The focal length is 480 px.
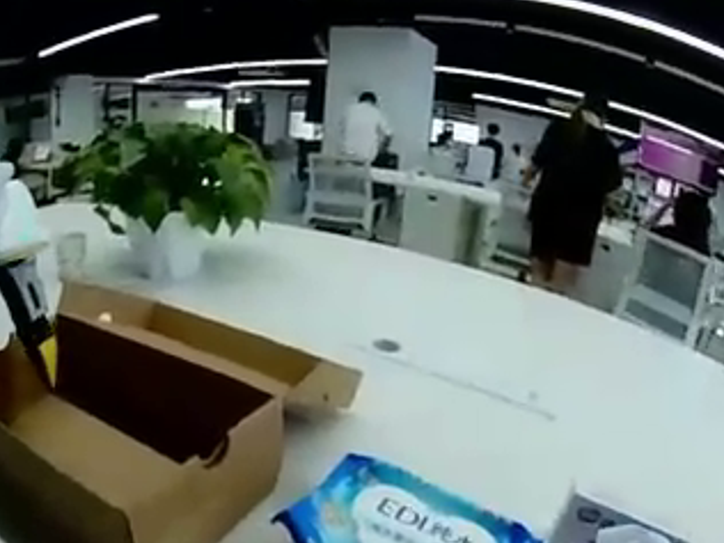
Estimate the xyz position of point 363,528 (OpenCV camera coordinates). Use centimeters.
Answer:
(0.6, 16.7, 28.8)

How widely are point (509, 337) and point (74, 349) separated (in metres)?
0.640

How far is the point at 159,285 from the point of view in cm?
80.9

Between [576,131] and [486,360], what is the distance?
2368 millimetres

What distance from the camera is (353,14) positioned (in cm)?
528.2

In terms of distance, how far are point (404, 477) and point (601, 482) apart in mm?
249

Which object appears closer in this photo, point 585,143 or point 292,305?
point 292,305

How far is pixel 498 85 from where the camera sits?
234.60 inches

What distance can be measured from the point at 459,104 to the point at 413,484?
6.524 meters

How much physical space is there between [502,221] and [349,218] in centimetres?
109.6

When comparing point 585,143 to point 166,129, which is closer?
point 166,129

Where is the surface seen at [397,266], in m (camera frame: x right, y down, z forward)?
(0.080, -0.012, 1.097)

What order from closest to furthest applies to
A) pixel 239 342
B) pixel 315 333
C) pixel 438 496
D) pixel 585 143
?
pixel 438 496, pixel 239 342, pixel 315 333, pixel 585 143

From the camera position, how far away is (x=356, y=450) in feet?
1.413

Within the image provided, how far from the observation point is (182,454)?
376 millimetres

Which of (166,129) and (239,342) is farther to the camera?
(166,129)

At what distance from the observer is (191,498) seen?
0.253m

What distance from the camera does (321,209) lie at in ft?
11.816

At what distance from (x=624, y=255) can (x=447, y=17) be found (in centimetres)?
356.4

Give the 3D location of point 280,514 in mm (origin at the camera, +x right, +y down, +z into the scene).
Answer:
(-49, 155, 280)

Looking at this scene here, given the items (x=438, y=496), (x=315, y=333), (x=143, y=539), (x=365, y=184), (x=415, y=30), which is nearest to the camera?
(x=143, y=539)

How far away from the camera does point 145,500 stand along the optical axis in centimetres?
21.5

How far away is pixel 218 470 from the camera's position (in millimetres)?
276
